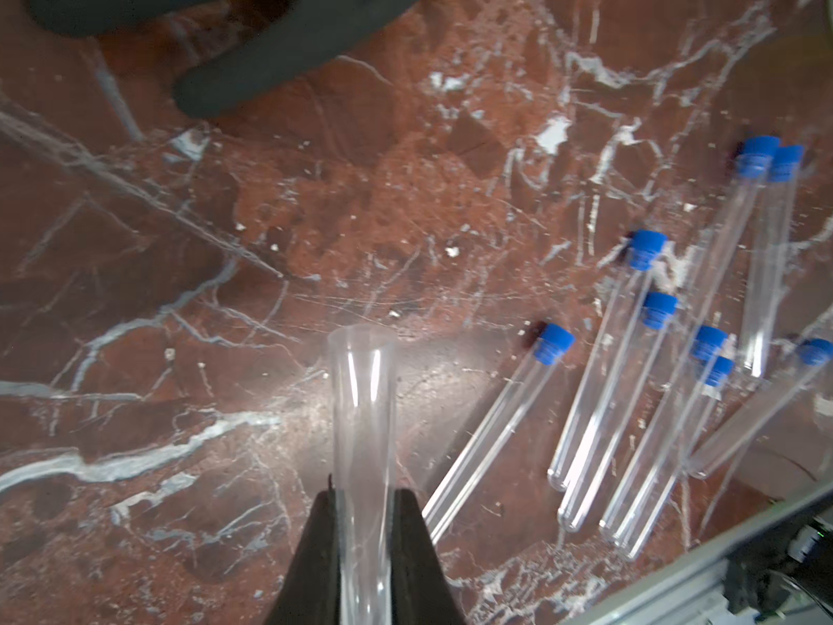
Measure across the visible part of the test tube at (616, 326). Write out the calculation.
True size ≈ 16.6 cm
Endpoints: (558, 489), (651, 230)
Size in the image = sqrt((651 - 558)^2 + (489 - 230)^2) = 275 px
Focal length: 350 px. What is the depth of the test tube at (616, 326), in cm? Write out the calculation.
Distance = focal length * true size / size in the image = 350 * 16.6 / 275 = 21.1 cm
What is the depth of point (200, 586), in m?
0.174
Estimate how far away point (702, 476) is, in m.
0.283
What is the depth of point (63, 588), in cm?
15.4
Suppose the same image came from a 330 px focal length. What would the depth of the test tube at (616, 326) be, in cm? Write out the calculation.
Distance = focal length * true size / size in the image = 330 * 16.6 / 275 = 19.9 cm
